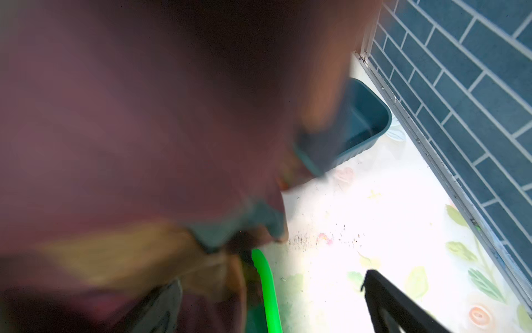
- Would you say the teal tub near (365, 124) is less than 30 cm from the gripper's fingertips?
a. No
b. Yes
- a. No
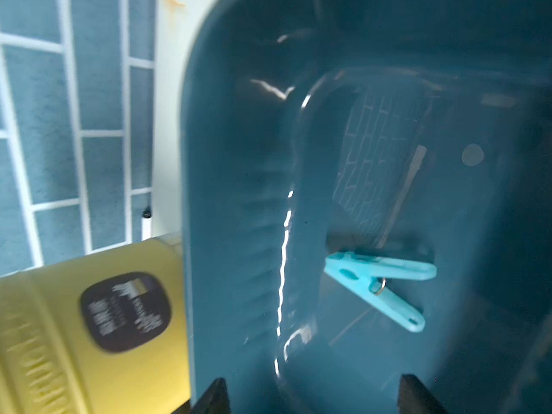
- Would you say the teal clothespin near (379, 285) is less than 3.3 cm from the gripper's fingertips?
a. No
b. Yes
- a. No
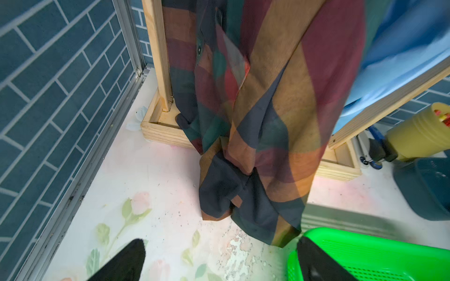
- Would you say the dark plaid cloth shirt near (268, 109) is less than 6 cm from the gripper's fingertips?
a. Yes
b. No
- b. No
